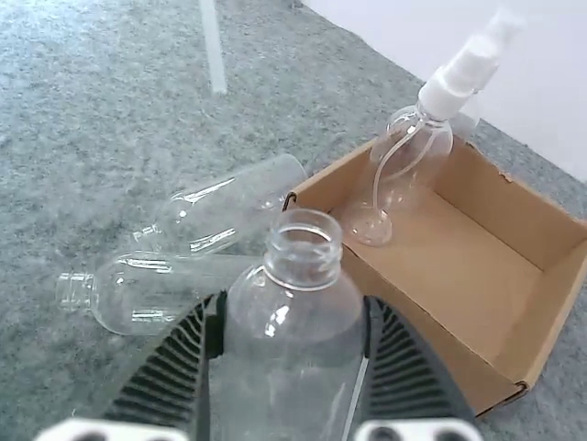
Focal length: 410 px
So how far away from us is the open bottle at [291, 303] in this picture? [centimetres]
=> 10.7
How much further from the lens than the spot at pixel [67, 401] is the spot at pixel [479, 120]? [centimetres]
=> 26.8
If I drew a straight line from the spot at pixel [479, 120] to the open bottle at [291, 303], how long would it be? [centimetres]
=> 42.5
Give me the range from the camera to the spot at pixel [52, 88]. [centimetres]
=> 32.5
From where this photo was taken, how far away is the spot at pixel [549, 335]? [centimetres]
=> 21.3
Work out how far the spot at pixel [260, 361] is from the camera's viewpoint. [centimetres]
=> 11.1
